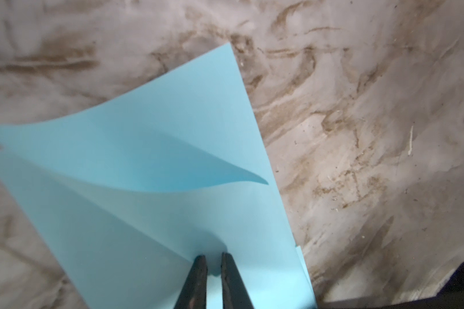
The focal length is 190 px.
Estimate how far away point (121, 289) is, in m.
0.087
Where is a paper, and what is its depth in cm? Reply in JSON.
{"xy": [139, 181], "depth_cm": 8.2}
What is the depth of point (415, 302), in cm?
10.0
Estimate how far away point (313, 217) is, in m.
0.111
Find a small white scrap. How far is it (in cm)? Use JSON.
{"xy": [412, 125], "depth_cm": 12.1}
